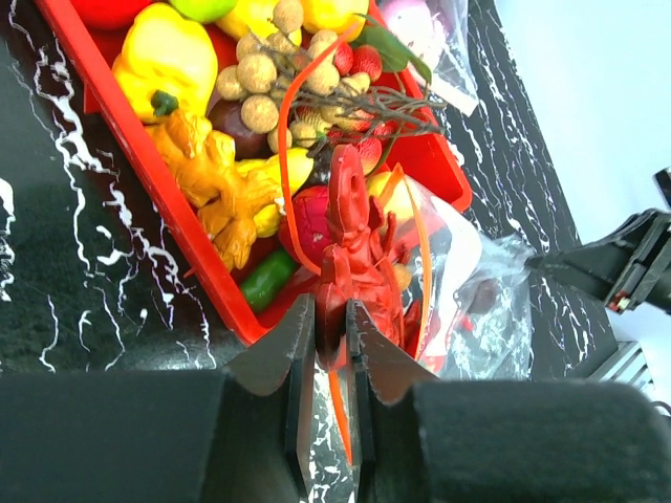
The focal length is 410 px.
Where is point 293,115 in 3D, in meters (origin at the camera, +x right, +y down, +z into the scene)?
(-0.037, -0.116, 0.339)

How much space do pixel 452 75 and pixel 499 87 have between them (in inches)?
10.81

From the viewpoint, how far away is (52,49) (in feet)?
1.025

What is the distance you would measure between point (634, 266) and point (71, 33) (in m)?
0.467

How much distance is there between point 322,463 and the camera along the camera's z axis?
35.7 centimetres

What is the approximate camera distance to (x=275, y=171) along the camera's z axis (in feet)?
1.019

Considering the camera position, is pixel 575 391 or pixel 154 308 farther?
pixel 154 308

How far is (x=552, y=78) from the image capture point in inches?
29.15

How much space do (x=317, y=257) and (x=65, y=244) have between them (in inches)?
7.08

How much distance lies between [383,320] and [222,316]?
201mm

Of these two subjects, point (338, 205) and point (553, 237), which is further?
point (553, 237)

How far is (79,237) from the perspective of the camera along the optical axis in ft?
0.964

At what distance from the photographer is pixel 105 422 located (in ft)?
0.104

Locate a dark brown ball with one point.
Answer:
(481, 298)

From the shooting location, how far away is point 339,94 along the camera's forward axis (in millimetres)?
311

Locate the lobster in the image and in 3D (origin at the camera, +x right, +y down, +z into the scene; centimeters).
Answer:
(355, 252), at (0.7, -0.1, 15.5)

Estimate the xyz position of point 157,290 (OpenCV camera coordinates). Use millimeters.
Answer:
(-139, 27, 315)

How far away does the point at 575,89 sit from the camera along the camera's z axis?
717 millimetres

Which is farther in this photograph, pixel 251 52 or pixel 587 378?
pixel 587 378
